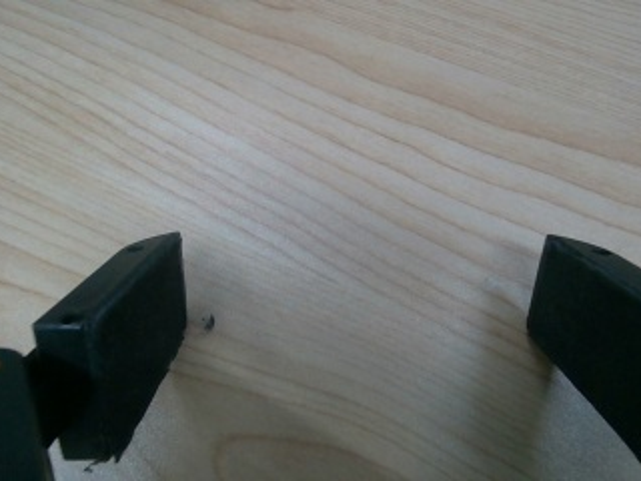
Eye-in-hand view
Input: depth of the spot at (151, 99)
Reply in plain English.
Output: From where the picture was taken, the spot at (151, 99) is about 0.135 m away.
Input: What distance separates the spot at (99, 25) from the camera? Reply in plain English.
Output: The camera is separated from the spot at (99, 25) by 0.152 m.
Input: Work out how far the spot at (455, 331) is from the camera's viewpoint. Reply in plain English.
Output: The camera sees the spot at (455, 331) at a depth of 0.102 m.
